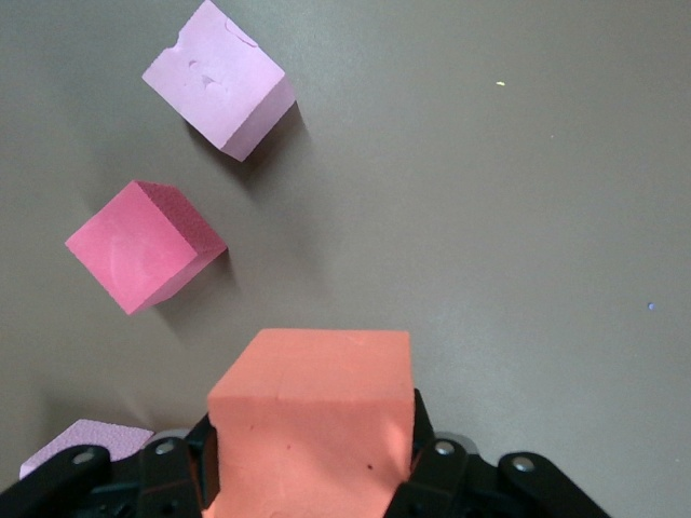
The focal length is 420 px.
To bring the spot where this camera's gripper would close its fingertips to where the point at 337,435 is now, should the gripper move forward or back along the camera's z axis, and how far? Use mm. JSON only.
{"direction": "back", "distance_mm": 45}

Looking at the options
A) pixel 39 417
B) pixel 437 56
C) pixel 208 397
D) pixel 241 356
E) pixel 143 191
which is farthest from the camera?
pixel 39 417

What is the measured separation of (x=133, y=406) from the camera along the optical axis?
32.5 cm

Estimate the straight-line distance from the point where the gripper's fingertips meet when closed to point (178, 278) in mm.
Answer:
159

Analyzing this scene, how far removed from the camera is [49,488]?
94 millimetres

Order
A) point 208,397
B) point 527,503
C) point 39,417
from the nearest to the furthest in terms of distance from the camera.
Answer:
point 527,503
point 208,397
point 39,417

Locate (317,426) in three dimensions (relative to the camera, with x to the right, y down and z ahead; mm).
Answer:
(-9, 47, 119)

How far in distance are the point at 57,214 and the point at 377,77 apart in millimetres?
256

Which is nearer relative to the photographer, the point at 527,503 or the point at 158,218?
the point at 527,503

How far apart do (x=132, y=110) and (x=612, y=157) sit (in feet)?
1.155

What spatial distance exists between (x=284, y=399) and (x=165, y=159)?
0.247m

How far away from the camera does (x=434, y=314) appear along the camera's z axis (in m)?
0.317

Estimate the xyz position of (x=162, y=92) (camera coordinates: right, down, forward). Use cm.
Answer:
(-10.9, -10.0, 24.2)

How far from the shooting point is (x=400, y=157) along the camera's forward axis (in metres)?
0.304

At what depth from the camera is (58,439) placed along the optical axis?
297 mm

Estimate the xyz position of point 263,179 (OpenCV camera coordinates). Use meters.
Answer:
(-0.062, -0.061, 0.306)

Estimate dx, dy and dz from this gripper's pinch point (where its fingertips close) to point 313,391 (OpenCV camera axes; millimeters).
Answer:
(0, -25, -42)

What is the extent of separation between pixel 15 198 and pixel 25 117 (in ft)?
0.195

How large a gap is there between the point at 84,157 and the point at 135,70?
2.87 inches

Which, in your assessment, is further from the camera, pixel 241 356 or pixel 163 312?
pixel 163 312

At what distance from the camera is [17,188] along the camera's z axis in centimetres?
30.7

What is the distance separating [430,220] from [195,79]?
18.0 centimetres

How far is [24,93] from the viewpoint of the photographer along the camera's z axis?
0.299 meters

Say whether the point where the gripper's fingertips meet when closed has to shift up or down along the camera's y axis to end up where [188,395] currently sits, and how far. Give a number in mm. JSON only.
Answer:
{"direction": "down", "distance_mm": 40}

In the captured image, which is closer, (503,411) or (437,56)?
(437,56)

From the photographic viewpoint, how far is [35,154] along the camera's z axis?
0.997ft

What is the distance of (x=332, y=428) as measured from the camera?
0.119 meters
